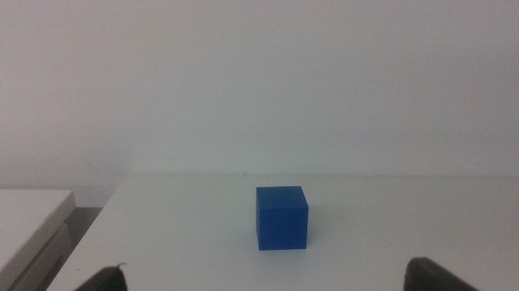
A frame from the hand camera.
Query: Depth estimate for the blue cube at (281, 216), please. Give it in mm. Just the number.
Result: 443
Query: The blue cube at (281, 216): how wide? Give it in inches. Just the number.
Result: 2.0
